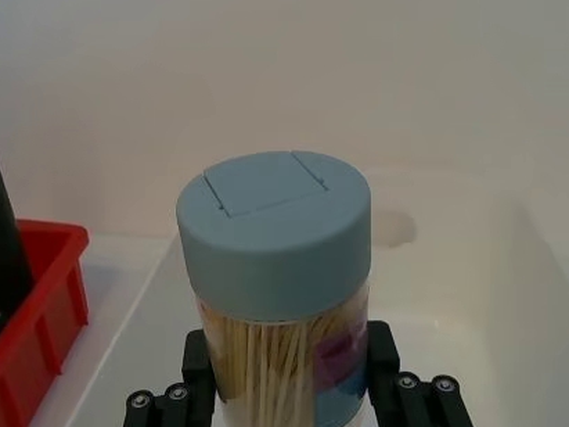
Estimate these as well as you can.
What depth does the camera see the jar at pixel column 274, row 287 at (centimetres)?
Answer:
11.2
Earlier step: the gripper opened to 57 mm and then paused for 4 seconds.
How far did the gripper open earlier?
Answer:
The gripper opened to 57 mm.
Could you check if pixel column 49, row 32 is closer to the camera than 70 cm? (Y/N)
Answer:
Y
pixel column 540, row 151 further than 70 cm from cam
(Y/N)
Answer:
N
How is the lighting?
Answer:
Rather dim and soft
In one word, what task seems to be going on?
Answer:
Grasping
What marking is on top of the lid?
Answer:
The lid has the thin outline of a roughly rectangular flap on top.
